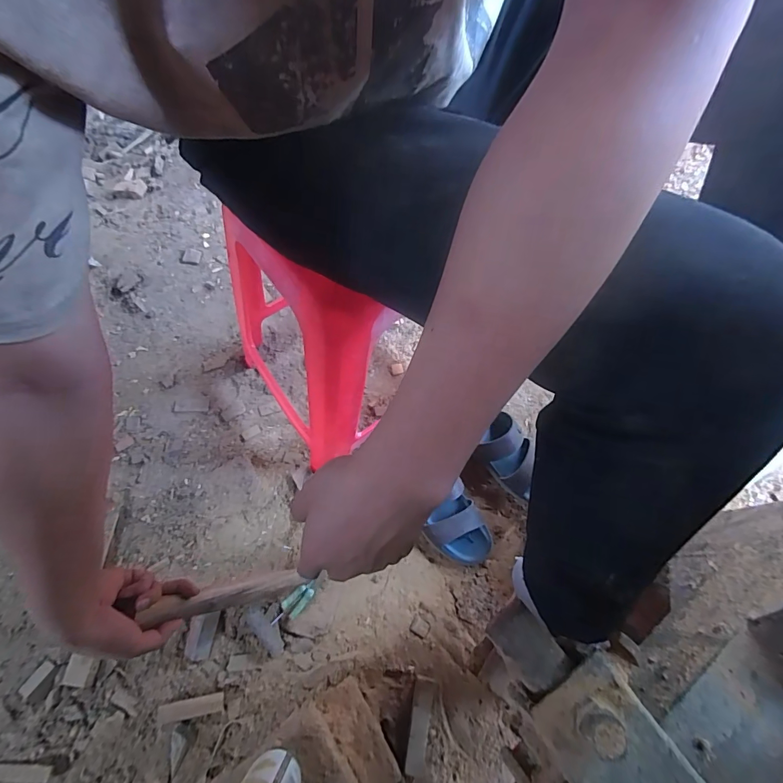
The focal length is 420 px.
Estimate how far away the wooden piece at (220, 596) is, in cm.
55.8
